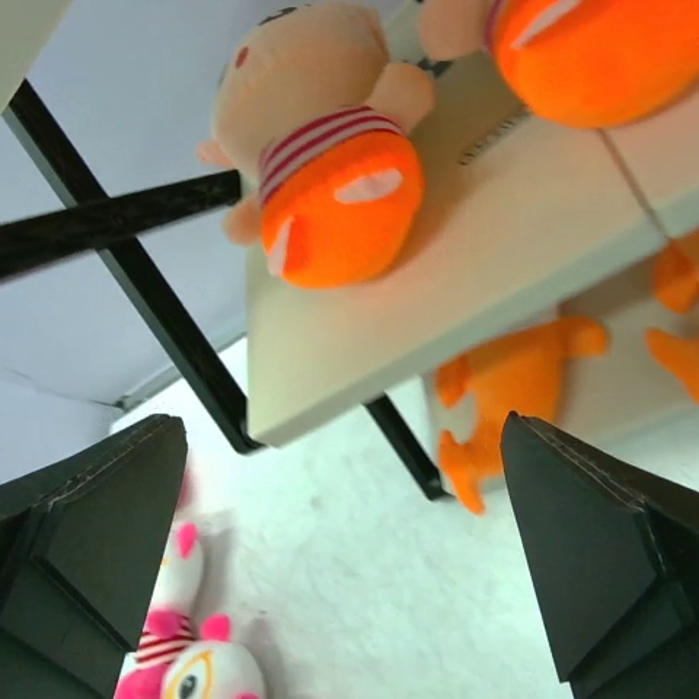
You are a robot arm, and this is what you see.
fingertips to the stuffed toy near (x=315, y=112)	183 mm
